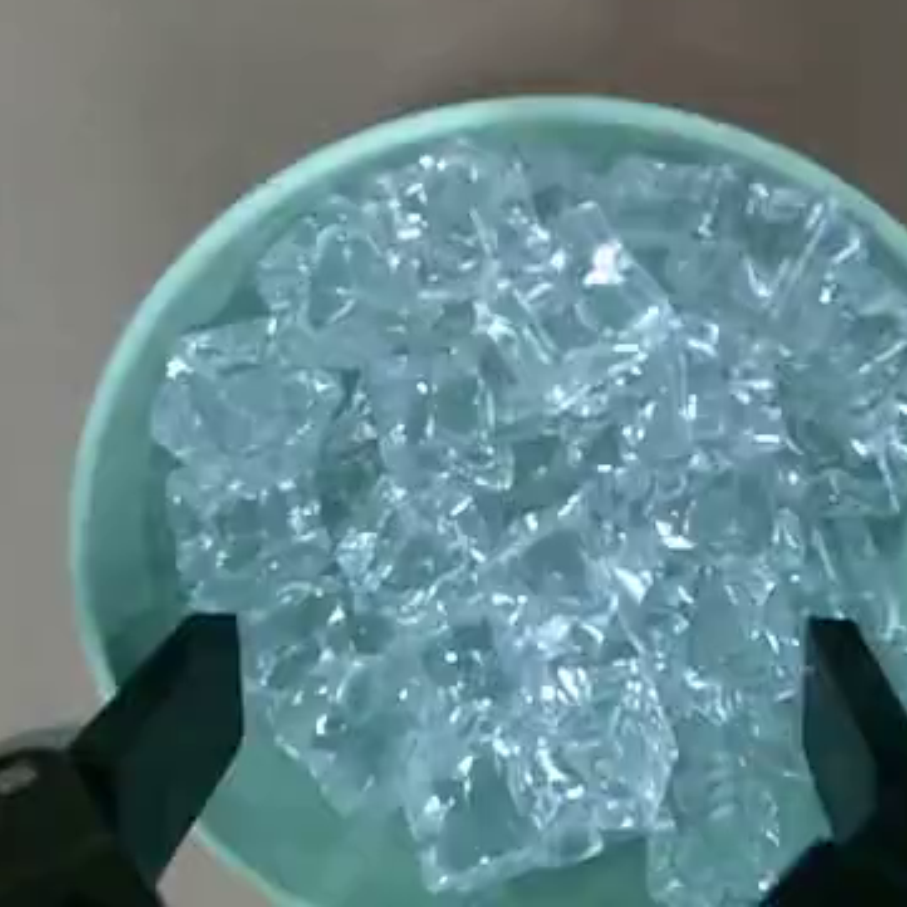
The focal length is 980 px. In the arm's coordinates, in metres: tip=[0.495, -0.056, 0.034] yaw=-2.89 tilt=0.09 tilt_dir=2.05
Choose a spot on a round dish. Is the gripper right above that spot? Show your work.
Round dish: pixel (126, 453)
Where the gripper would land: (530, 633)
Error right in the image ≈ -0.055 m
Error up in the image ≈ 0.036 m
Image right, in the arm's axes = (cos(yaw), sin(yaw)) = (cos(-2.89), sin(-2.89)) = (-0.969, -0.249)
Image up, in the arm's axes = (-sin(yaw), cos(yaw)) = (0.249, -0.969)
Move = error right · image right + error up · image up = -0.055 · (-0.969, -0.249) + 0.036 · (0.249, -0.969) = (0.062, -0.021) m
New position = tip + move = (0.495, -0.056) + (0.062, -0.021) = (0.557, -0.077) m
Distance to move = √(0.062² + (-0.021)²) = 0.065 m
Lined up (within 0.02 m)? 0.065 ≥ 0.02, so no
